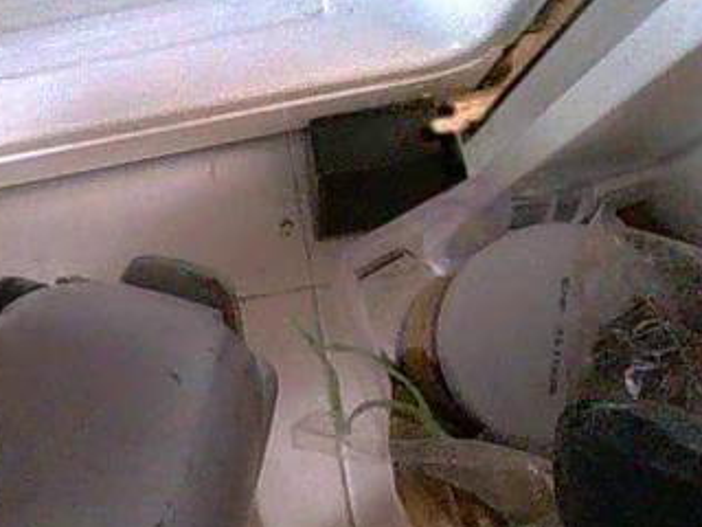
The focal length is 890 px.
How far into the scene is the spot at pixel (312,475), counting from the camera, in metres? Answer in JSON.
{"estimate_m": 0.55}
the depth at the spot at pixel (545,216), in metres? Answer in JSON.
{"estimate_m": 0.34}
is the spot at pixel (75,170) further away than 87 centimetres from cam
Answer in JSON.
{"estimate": false}
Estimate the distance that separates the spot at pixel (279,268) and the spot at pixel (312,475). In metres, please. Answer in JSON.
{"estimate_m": 0.13}
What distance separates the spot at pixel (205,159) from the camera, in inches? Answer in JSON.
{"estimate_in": 21}
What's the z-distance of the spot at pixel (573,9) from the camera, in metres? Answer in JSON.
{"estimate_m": 0.40}
